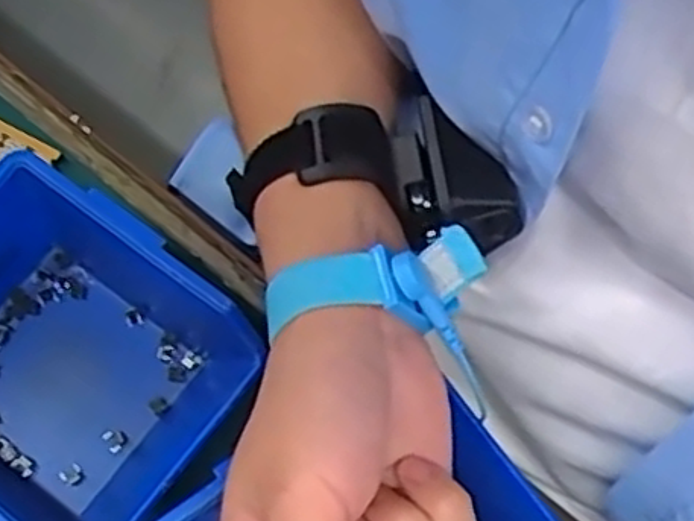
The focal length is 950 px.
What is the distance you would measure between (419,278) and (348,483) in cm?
7.6

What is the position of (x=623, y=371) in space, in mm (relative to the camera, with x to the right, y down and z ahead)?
(102, 42, 362)

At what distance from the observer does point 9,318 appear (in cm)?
41.2

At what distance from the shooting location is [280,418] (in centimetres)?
29.2

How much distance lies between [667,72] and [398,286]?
10.3cm

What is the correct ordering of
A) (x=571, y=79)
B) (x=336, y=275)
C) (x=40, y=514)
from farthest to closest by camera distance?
(x=40, y=514), (x=336, y=275), (x=571, y=79)

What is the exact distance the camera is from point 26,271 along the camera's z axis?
1.368 feet

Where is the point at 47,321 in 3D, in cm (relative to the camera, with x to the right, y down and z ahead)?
(-13.6, 2.8, 41.9)

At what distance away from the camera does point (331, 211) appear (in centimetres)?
35.0

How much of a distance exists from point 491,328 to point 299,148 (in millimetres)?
108

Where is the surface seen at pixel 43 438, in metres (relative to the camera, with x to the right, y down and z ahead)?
(-0.133, 0.077, 0.398)

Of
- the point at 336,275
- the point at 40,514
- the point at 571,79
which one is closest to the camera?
the point at 571,79

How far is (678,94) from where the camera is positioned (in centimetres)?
27.0

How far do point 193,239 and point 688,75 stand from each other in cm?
23.2

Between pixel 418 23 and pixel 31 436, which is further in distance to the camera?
pixel 31 436

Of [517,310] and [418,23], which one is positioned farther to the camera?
[517,310]

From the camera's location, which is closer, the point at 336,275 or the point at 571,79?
the point at 571,79

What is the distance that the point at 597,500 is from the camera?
431mm

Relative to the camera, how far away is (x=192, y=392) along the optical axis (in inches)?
16.10

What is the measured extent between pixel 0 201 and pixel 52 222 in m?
0.04

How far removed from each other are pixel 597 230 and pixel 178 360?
0.18m

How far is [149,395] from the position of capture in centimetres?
40.6

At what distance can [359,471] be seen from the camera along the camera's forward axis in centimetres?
28.3
